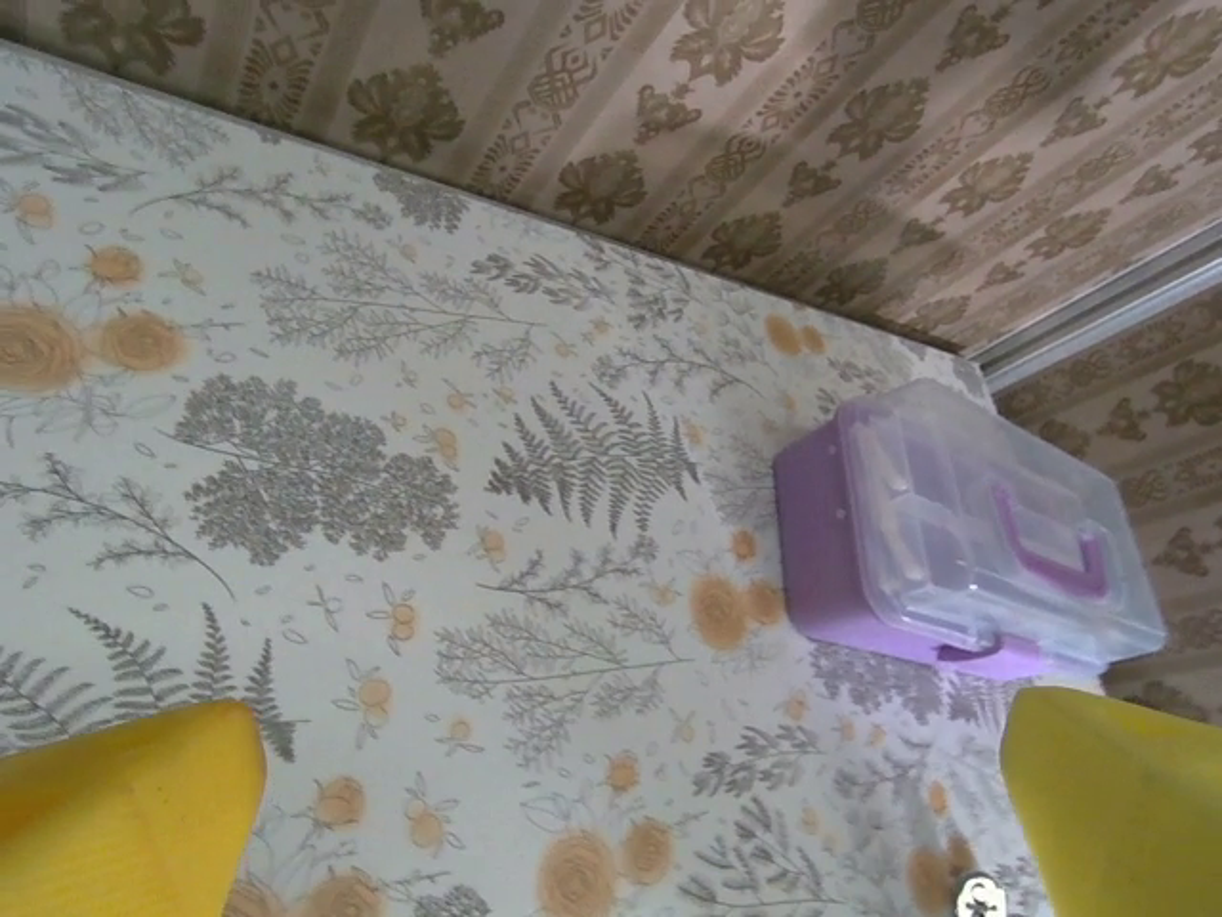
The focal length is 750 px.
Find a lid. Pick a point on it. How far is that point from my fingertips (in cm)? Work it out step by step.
Where the fingertips would meet: pixel (631, 732), depth: about 9.4 cm
Lid: pixel (995, 539), depth: about 43.8 cm
Ahead = object depth - fingertip depth = 43.8 - 9.4 = 34.4 cm
Right of the fingertips: about 22.2 cm
Down from the fingertips: about 1.3 cm
Distance = sqrt(ahead^2 + right^2 + down^2) = sqrt(34.4^2 + 22.2^2 + 1.3^2) = 41.0 cm
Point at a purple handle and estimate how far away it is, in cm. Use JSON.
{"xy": [1089, 583], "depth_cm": 48.4}
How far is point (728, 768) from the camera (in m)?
0.41
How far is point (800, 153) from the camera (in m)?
0.52
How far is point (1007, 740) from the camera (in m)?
0.09
